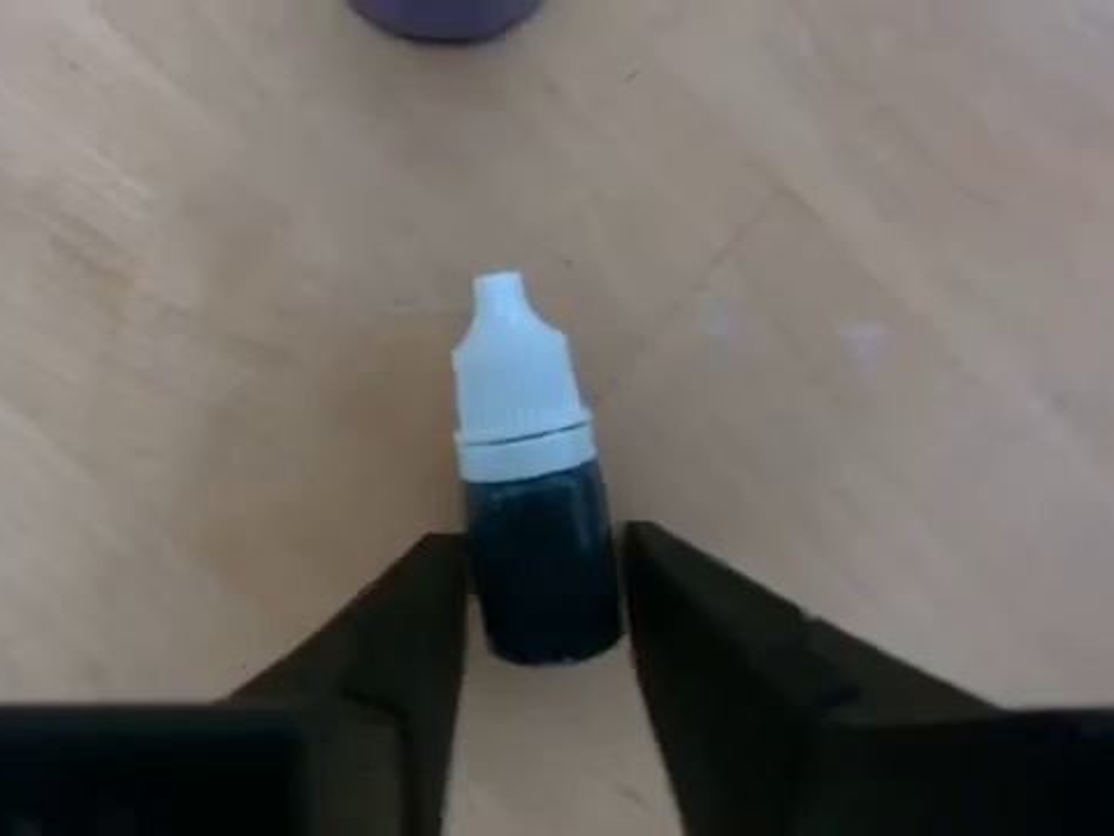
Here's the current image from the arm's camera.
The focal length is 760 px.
[INFO] the blue bottle located at (544, 567) physical width (inches): 0.7
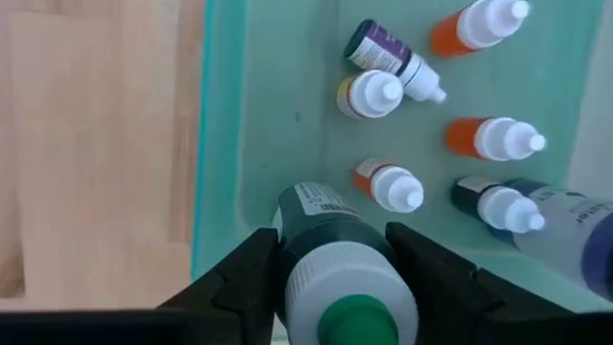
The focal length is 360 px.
[INFO] the tiny white-capped bottle located at (383, 179) physical width (inches): 0.6
